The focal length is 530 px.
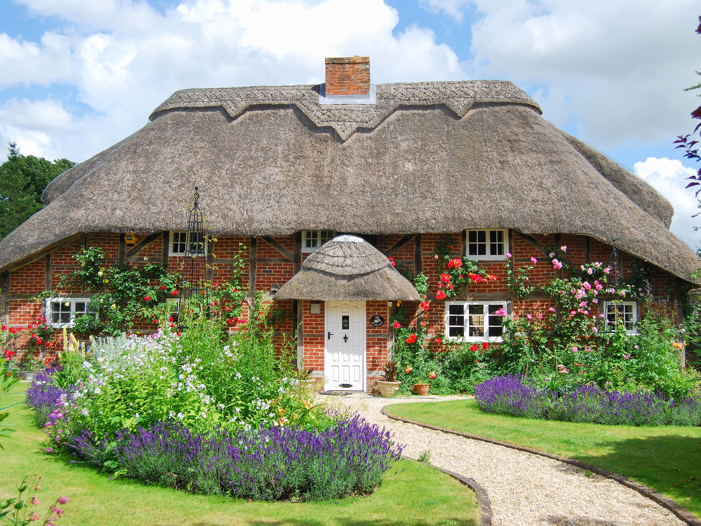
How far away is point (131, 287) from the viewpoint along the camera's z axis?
38.6 feet

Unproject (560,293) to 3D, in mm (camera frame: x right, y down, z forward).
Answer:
(4472, 641, 11276)

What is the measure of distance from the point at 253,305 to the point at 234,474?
711cm

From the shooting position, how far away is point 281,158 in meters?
12.5

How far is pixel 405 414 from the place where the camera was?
28.4 ft

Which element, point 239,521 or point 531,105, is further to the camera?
point 531,105

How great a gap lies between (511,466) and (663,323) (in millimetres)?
6213

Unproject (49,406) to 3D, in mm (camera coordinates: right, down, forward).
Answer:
(-4295, 2046, 7439)

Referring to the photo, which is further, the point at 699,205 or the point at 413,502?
the point at 699,205

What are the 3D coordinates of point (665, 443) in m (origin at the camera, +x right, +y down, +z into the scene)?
(4.02, 2.30, 6.77)

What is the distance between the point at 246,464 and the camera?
483 centimetres

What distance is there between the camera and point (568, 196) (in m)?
11.3

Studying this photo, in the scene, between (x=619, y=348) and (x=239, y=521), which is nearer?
(x=239, y=521)

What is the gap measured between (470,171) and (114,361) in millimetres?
8506

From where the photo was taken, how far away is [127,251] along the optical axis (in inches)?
478

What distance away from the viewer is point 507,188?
452 inches

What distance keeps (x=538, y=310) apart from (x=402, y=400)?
3.76 meters

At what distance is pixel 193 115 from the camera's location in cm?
1372

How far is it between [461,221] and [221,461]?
25.2 feet

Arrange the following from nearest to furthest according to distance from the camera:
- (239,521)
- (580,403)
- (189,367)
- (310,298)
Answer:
(239,521) → (189,367) → (580,403) → (310,298)

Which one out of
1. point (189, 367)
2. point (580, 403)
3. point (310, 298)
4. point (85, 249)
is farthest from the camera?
point (85, 249)

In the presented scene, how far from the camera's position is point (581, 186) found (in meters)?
11.5

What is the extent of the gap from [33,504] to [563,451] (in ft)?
18.4
